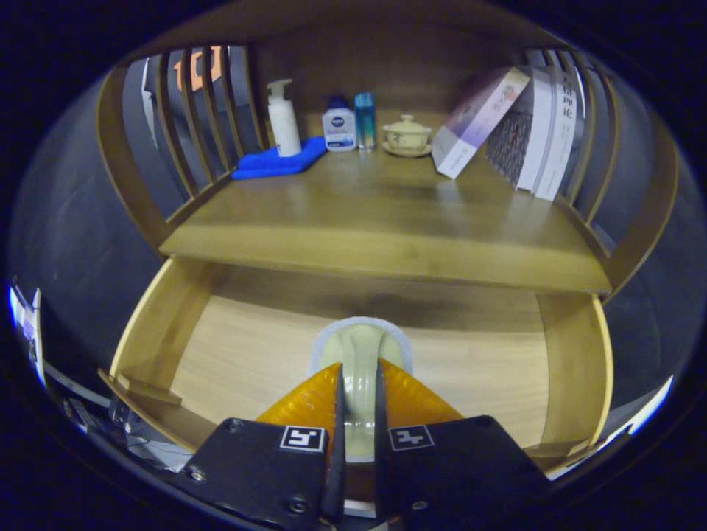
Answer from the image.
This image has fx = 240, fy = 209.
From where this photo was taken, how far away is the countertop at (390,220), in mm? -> I'd estimate 225 mm.
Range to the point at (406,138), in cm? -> That's 32.2 cm.
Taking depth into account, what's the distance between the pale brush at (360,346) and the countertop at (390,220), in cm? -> approx 14.0 cm
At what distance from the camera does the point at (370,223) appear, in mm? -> Estimated at 225 mm.
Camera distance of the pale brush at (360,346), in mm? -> 146 mm from the camera.
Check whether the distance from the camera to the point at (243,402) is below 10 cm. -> no
